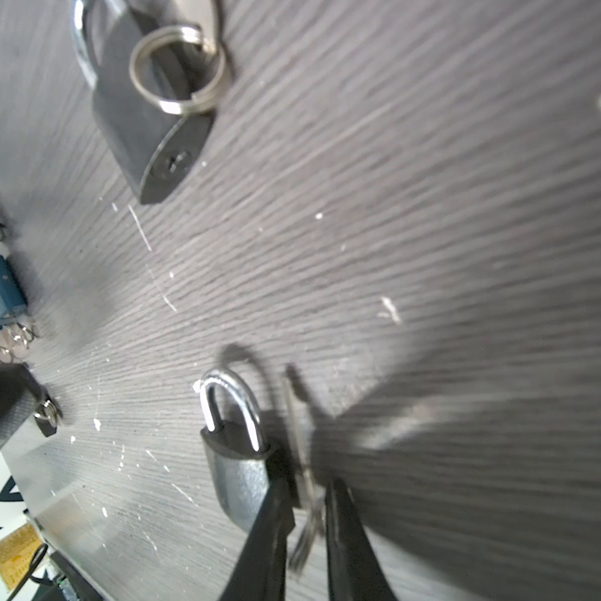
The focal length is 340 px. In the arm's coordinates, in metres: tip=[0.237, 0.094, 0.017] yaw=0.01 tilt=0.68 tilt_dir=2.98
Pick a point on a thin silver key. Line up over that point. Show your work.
Thin silver key: pixel (308, 484)
Going straight down, the gripper lands at: (318, 481)
Error right in the picture ≈ -0.004 m
Error up in the picture ≈ -0.004 m
Picture right, in the arm's axes = (cos(yaw), sin(yaw)) = (cos(0.01), sin(0.01)) = (1.000, 0.010)
Picture up, in the arm's axes = (-sin(yaw), cos(yaw)) = (-0.010, 1.000)
Move = error right * picture right + error up * picture up = -0.004 * (1.000, 0.010) + (-0.004) * (-0.010, 1.000) = (-0.004, -0.004) m
New position = tip + move = (0.237, 0.094) + (-0.004, -0.004) = (0.233, 0.090) m
Distance to move = sqrt((-0.004)^2 + (-0.004)^2) = 0.006 m
Already lined up (within 0.02 m)? 0.006 < 0.02, so yes
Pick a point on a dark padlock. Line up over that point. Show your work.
Dark padlock: pixel (238, 481)
Going straight down, the gripper lands at: (318, 481)
Error right in the picture ≈ -0.020 m
Error up in the picture ≈ -0.002 m
Picture right, in the arm's axes = (cos(yaw), sin(yaw)) = (cos(0.01), sin(0.01)) = (1.000, 0.010)
Picture up, in the arm's axes = (-sin(yaw), cos(yaw)) = (-0.010, 1.000)
Move = error right * picture right + error up * picture up = -0.020 * (1.000, 0.010) + (-0.002) * (-0.010, 1.000) = (-0.020, -0.002) m
New position = tip + move = (0.237, 0.094) + (-0.020, -0.002) = (0.217, 0.092) m
Distance to move = sqrt((-0.020)^2 + (-0.002)^2) = 0.02010 m
Already lined up (within 0.02 m)? 0.02010 >= 0.02, so no
